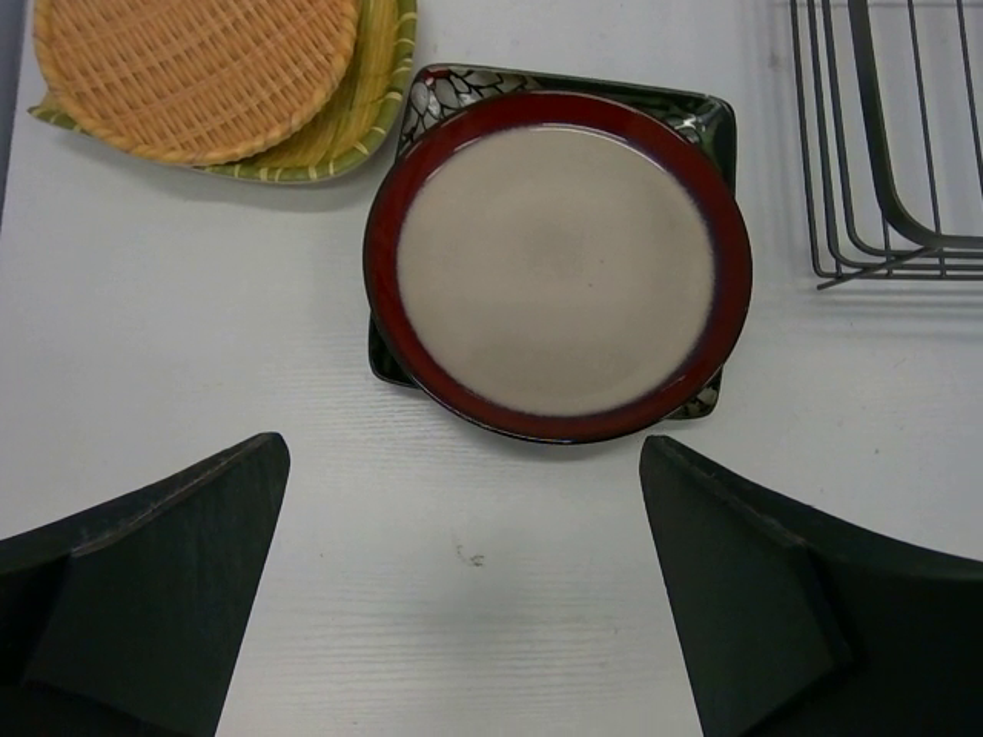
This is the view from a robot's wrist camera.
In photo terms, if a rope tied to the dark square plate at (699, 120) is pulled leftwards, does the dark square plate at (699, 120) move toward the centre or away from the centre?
toward the centre
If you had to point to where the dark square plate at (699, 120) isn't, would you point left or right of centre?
left
